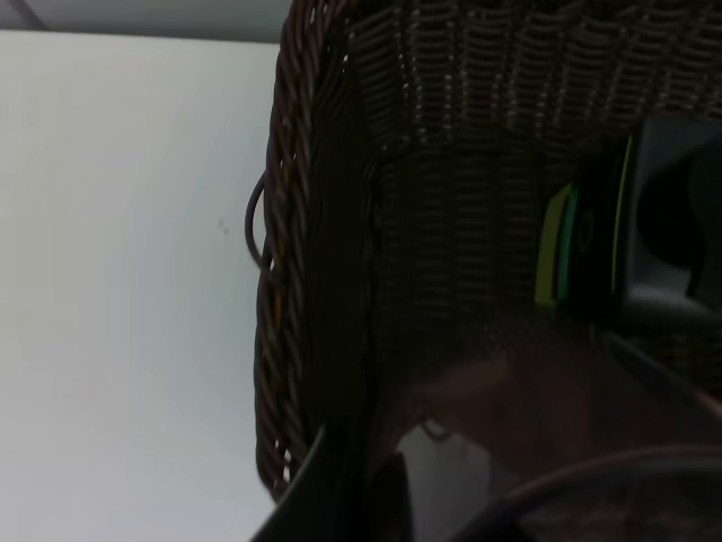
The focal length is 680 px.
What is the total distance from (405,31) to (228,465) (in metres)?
0.193

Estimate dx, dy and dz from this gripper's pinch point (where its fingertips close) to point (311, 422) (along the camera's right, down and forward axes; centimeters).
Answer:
(-2.1, 1.6, 9.2)

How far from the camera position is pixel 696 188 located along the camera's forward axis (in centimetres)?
18.3

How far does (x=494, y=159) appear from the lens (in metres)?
0.313

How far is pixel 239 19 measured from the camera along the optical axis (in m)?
0.337

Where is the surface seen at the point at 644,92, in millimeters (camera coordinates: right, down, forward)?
(113, -74, 281)

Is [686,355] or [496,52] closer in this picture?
[496,52]

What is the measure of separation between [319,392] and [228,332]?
0.087 meters

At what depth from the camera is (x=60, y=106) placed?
1.049 feet

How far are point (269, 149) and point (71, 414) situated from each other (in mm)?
157

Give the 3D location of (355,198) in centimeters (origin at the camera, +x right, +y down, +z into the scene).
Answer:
(-0.5, -3.3, 29.0)

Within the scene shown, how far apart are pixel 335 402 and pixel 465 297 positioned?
0.087m

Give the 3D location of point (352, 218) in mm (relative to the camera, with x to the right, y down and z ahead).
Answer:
(-6, -24, 284)

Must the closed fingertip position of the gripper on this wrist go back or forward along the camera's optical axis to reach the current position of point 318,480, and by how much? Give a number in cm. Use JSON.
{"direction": "back", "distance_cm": 2.8}

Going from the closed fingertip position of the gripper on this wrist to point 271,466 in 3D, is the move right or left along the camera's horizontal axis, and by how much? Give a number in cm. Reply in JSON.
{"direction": "left", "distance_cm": 3.2}

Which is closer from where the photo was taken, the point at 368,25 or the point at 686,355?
the point at 368,25

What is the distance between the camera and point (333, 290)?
25.8 centimetres

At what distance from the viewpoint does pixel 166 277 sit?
0.308 meters

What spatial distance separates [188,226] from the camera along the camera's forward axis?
0.312m

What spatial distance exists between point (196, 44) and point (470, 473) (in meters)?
0.282

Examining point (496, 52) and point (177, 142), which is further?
point (177, 142)

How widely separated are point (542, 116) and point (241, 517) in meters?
0.215

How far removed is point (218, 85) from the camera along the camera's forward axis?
1.055 feet

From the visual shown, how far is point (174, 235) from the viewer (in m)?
0.311

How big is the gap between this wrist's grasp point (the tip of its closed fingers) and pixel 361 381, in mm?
162
